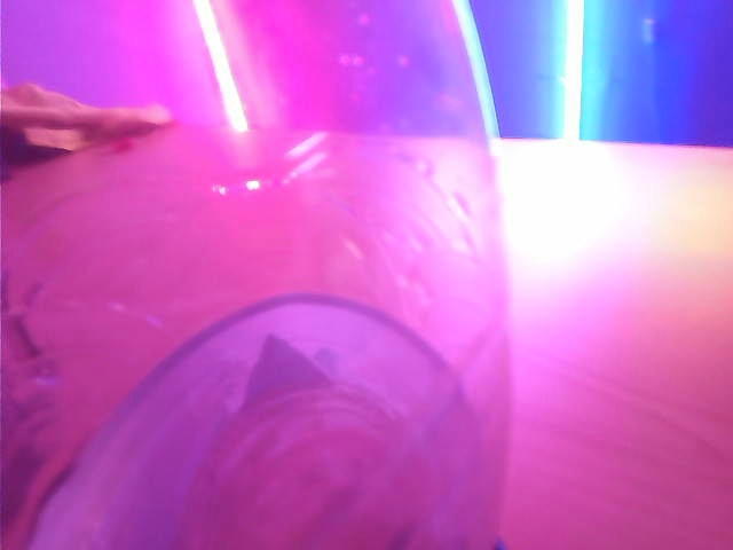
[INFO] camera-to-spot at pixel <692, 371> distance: 26.2 centimeters.
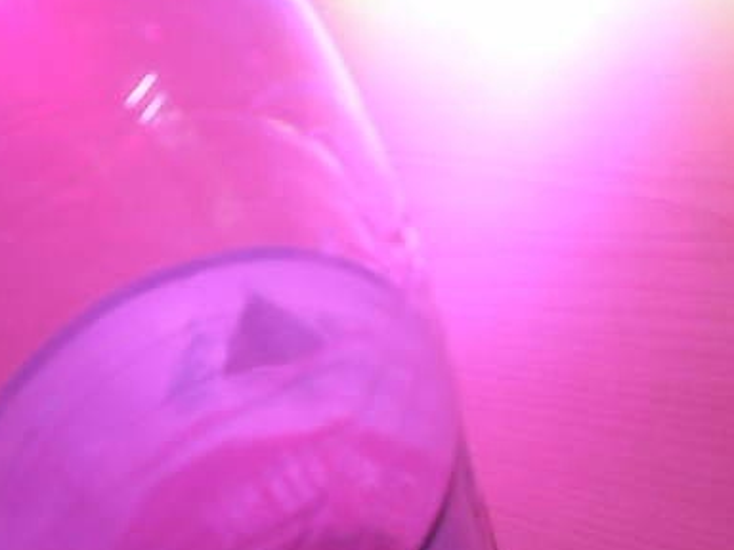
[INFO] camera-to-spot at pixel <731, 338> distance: 25.4 centimeters.
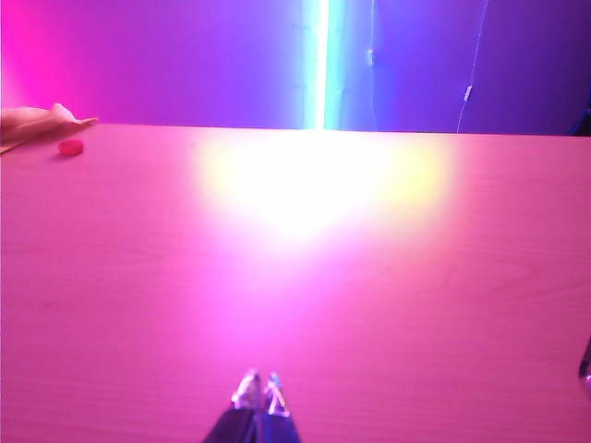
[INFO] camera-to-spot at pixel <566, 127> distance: 181.6 centimeters.
